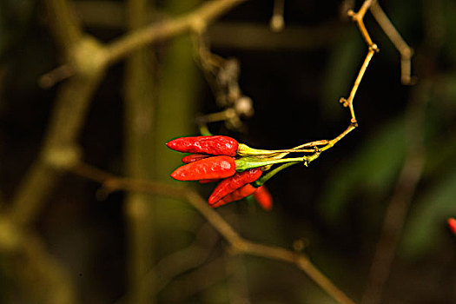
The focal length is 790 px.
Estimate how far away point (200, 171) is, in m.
0.248
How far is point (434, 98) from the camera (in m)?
0.462
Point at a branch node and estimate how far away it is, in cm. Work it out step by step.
Position in the image: (89, 56)
Endpoints: (86, 36), (90, 76)
Apparent size = sqrt((90 - 86)^2 + (76 - 36)^2) = 40 px
True size ≈ 2.0 cm
Depth = focal length * true size / apparent size = 790 * 2.0 / 40 = 39.5 cm
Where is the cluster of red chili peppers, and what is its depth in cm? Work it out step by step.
Position in the image: (228, 167)
Endpoints: (167, 144), (267, 179)
Apparent size = sqrt((267 - 167)^2 + (179 - 144)^2) = 106 px
True size ≈ 3.4 cm
Depth = focal length * true size / apparent size = 790 * 3.4 / 106 = 25.3 cm
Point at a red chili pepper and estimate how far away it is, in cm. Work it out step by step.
Position in the image: (205, 145)
Endpoints: (166, 143), (237, 146)
Apparent size = sqrt((237 - 166)^2 + (146 - 143)^2) = 71 px
True size ≈ 2.3 cm
Depth = focal length * true size / apparent size = 790 * 2.3 / 71 = 25.6 cm
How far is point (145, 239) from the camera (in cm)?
48.6
